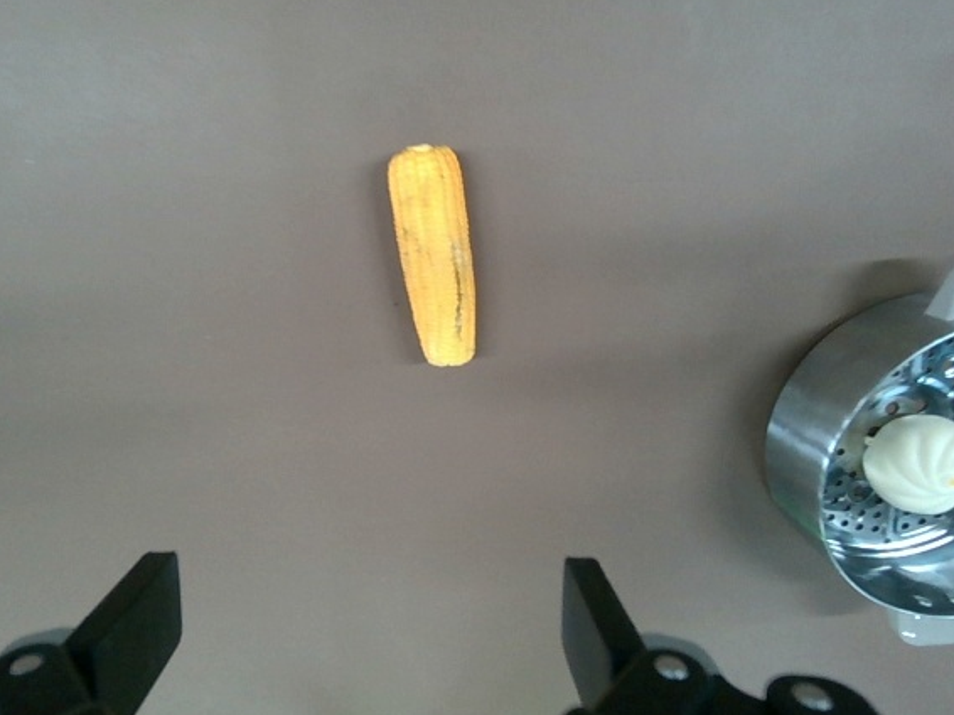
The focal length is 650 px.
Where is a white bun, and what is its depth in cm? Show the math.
Position in the image: (907, 462)
Edge pixels: (908, 415), (908, 511)
Apparent span = 511 − 415 = 96 px
Actual span ≈ 7.6 cm
Distance = focal length × actual span / apparent span = 650 × 7.6 / 96 = 51.5 cm
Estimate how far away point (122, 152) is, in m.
0.46
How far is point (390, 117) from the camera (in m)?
0.46
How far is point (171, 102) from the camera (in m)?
0.45
